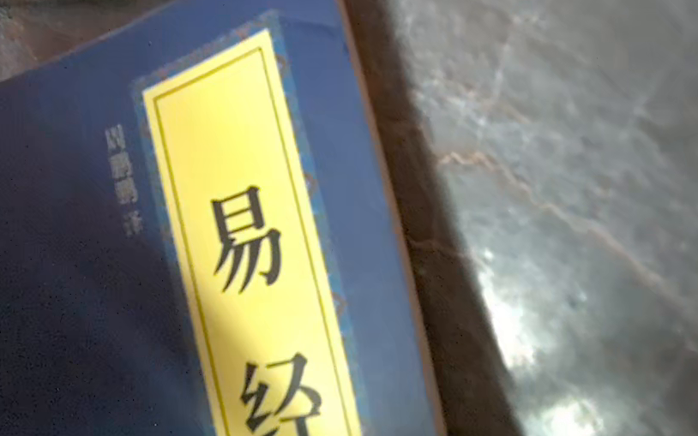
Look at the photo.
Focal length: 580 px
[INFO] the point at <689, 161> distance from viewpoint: 6.8 cm
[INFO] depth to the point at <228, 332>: 10.5 cm
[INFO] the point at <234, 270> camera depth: 10.3 cm
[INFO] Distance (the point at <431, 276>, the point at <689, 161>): 4.2 cm
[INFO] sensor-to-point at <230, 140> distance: 10.4 cm
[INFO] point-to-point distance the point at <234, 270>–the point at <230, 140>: 2.1 cm
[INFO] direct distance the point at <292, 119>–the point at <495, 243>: 3.9 cm
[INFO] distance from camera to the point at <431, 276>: 9.5 cm
